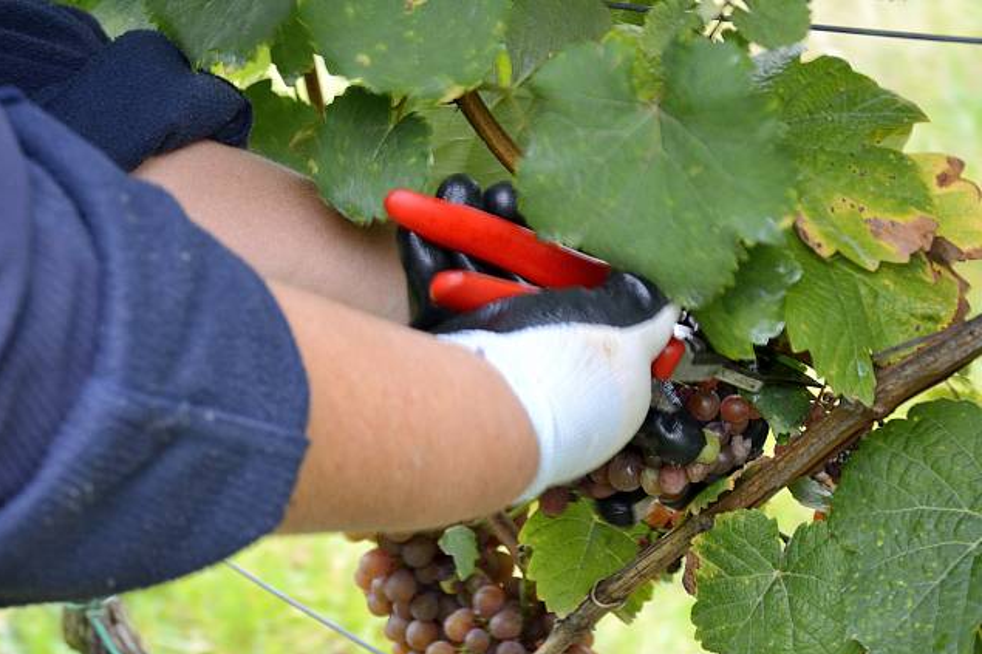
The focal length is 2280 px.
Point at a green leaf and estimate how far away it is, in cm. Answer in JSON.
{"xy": [654, 163], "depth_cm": 102.9}
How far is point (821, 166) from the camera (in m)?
1.082
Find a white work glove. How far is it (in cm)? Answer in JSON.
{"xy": [576, 367], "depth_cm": 98.6}
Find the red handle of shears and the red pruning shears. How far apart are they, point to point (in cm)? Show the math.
Red handle of shears: at (500, 288), depth: about 105.4 cm
Red pruning shears: at (503, 254), depth: about 107.2 cm
Difference across the image: about 1.7 cm
Depth difference = 107.2 - 105.4 = 1.8 cm
Straight-line distance = sqrt(difference across the image^2 + depth difference^2) = sqrt(1.7^2 + 1.8^2) = 2.5 cm
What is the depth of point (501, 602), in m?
1.317
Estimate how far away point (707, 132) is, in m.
1.021
